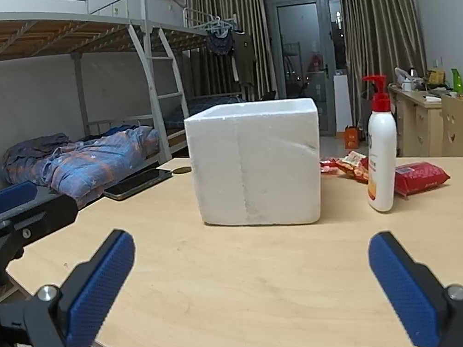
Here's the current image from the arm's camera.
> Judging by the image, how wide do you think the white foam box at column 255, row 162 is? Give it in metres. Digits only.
0.173
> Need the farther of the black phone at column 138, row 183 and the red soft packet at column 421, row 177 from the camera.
black phone
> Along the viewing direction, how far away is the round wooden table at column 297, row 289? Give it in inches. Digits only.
10.2
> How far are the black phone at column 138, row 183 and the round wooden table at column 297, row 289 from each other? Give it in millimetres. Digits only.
453
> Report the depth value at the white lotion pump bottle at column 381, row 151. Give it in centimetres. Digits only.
36.1
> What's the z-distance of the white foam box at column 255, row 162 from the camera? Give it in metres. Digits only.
0.368
